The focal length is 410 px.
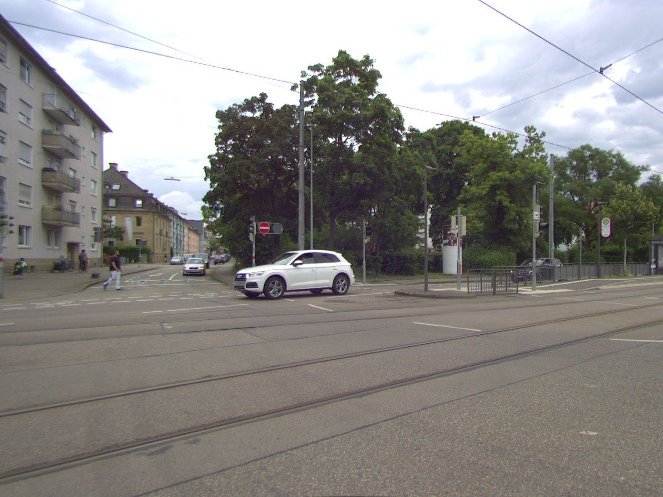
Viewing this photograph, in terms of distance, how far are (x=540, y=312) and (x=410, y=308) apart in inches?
130

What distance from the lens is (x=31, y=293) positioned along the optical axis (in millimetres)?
17350

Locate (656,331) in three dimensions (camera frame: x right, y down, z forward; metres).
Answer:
(6.21, 1.53, 7.44)

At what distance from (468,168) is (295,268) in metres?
29.0

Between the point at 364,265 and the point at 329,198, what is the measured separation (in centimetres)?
523

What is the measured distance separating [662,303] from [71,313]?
1626cm

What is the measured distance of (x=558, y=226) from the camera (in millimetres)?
62278

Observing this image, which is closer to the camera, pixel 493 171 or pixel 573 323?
pixel 573 323

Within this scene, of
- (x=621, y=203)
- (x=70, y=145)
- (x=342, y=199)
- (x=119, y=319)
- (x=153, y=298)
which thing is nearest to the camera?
(x=119, y=319)

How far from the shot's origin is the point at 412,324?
8.45m

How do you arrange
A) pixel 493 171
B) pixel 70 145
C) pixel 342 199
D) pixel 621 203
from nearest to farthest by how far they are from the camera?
pixel 342 199, pixel 621 203, pixel 493 171, pixel 70 145

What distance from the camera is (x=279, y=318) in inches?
365

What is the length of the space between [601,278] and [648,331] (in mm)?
14805

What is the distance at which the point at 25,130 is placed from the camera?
31.5m

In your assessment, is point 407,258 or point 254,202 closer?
point 254,202

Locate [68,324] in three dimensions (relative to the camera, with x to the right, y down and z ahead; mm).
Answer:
(-5325, 1490, 8605)

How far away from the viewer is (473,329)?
798 cm

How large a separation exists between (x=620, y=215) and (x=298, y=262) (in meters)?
22.7

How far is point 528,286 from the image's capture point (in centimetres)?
1708

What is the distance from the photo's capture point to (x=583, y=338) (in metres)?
6.90

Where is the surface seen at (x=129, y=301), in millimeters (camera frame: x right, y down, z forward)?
(-6139, 1564, 12835)

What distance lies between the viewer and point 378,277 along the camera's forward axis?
24.7 m

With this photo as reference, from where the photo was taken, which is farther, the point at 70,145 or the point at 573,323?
the point at 70,145
